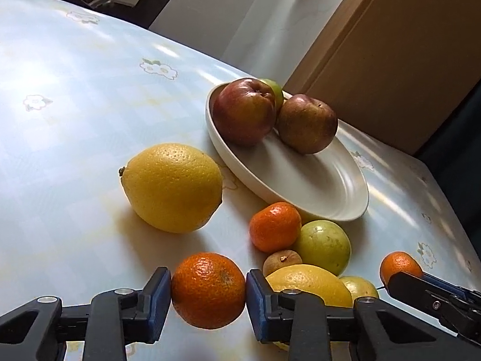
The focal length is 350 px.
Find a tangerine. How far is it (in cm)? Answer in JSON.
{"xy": [208, 291], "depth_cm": 13.7}
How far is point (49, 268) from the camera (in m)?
0.18
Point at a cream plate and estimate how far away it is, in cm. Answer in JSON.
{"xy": [320, 185], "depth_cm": 35.7}
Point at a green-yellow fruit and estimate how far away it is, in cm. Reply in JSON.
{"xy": [323, 246], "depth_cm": 24.2}
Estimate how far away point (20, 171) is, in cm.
20.9
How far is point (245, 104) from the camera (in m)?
0.30
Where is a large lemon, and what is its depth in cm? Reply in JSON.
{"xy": [173, 187], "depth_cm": 19.9}
